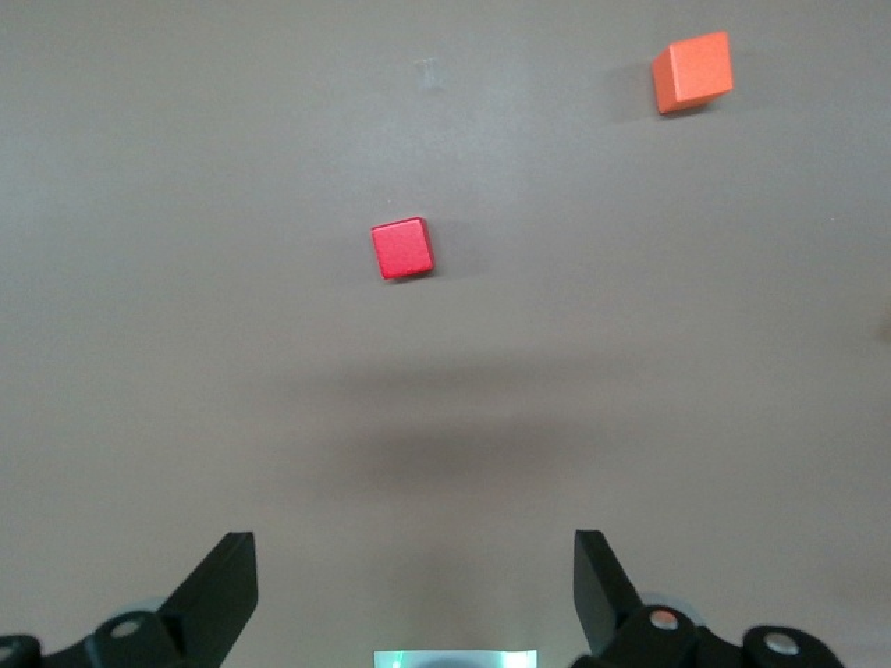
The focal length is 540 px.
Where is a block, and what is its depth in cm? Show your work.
Pixel: (691, 73)
Edge pixels: (685, 40), (700, 104)
Size in pixels = √((700 - 685)² + (104 - 40)²) = 66 px
Actual size ≈ 5.5 cm
Distance = focal length × actual size / size in pixels = 540 × 5.5 / 66 = 45.0 cm
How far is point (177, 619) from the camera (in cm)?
11.3
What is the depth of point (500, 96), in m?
0.52
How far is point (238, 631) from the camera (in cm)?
13.8
